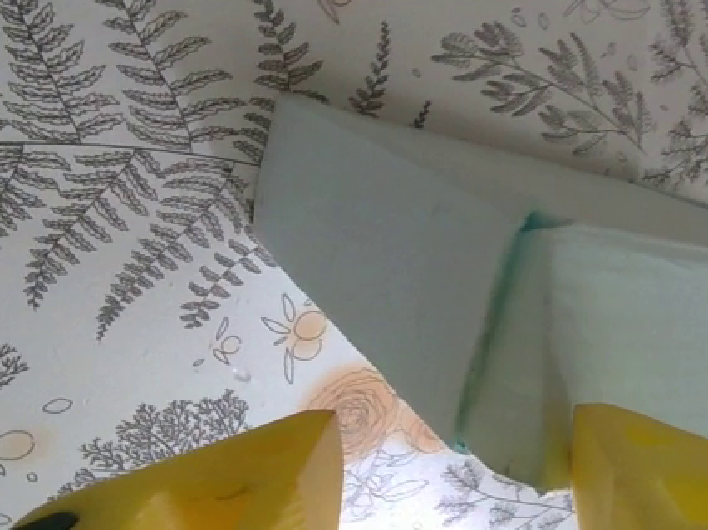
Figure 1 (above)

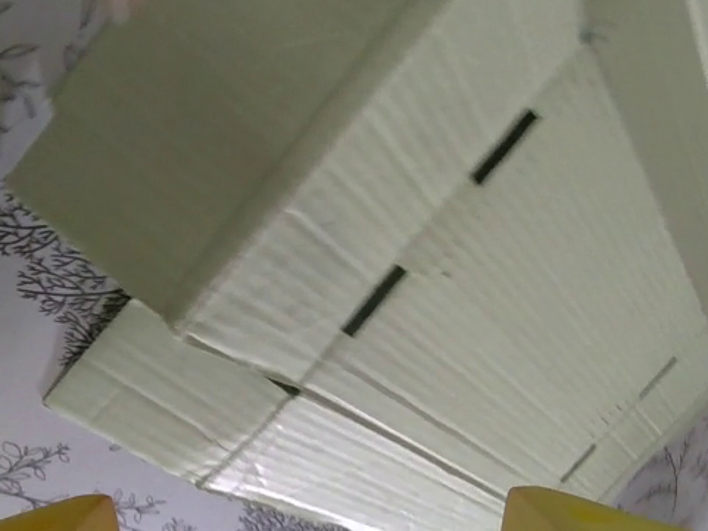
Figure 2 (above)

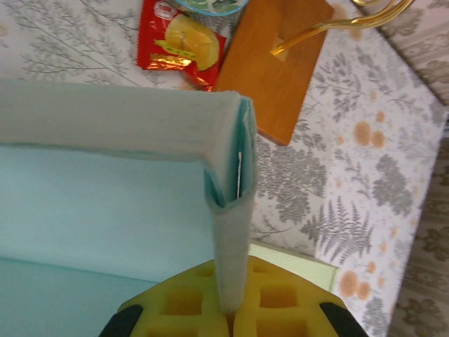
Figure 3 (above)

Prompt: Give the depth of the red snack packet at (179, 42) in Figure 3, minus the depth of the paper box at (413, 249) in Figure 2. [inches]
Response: 6.0 inches

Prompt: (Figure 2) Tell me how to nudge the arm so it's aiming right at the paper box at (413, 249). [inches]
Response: 0.9 inches to the right / 1.1 inches up

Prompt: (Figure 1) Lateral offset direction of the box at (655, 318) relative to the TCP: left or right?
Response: right

